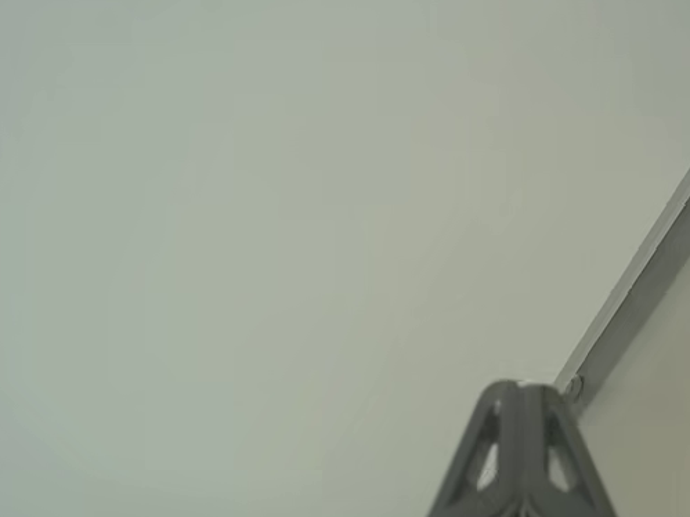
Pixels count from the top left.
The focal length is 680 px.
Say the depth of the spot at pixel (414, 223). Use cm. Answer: 71.8 cm
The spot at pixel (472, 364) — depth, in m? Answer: 0.800 m
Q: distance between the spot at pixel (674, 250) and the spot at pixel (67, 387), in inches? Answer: 28.2 in
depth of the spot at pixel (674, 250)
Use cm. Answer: 78.6 cm
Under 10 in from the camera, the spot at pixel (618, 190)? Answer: no
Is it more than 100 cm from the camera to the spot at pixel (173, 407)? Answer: no
